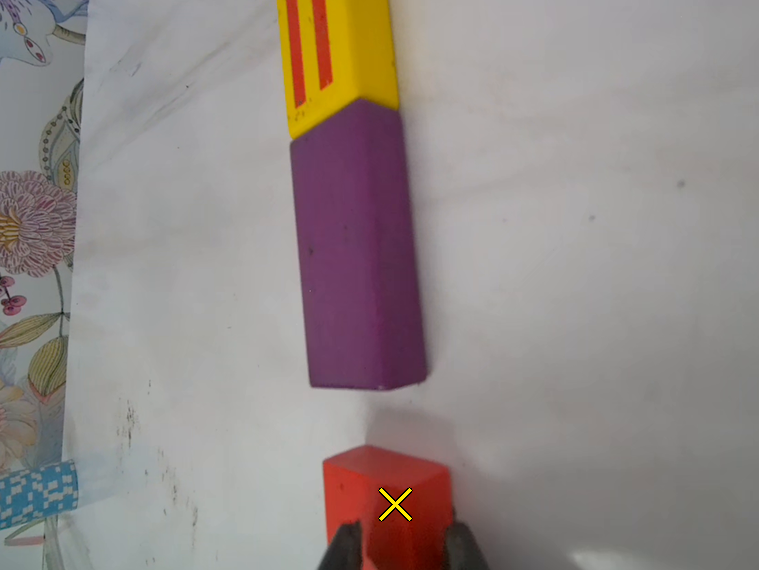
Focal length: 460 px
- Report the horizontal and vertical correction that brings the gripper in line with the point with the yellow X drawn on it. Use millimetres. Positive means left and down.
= (1, -11)
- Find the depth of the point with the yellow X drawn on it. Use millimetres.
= 92
